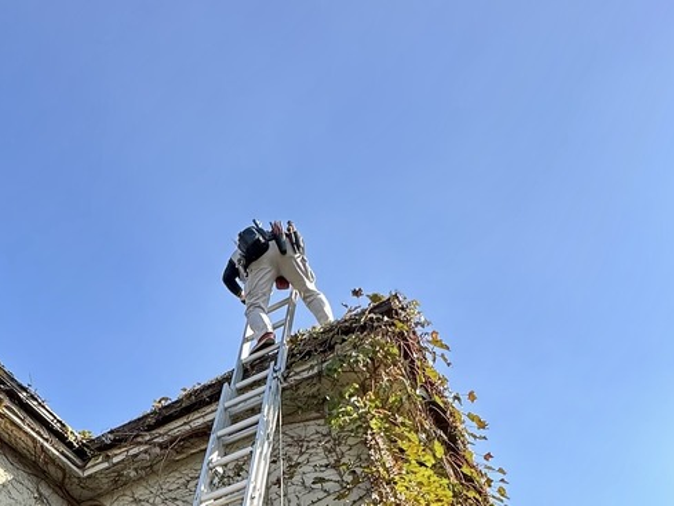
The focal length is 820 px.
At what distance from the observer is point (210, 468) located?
5040mm

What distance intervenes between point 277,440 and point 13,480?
2116mm

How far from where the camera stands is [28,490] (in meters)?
6.20

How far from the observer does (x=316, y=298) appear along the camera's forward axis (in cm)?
690

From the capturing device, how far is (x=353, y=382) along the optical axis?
5.53m

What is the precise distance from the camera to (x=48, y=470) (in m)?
6.34

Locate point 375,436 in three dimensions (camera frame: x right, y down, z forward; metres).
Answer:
(0.24, 1.16, 5.19)

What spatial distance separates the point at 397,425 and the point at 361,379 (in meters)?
0.40

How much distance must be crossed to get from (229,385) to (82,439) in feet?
5.18

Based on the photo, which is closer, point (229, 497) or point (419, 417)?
point (229, 497)

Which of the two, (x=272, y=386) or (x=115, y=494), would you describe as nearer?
(x=272, y=386)

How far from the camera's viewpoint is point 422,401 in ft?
18.8

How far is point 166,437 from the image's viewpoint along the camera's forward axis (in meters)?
6.14

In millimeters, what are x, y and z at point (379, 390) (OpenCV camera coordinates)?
(283, 915, 5432)

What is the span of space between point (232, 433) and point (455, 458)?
5.37 feet

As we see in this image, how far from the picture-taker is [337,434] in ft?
17.6

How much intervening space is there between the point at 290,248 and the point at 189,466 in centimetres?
198

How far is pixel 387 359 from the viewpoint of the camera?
548 cm

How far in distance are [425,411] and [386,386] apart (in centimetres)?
45

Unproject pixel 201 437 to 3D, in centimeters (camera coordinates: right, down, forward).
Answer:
(-99, 135, 600)
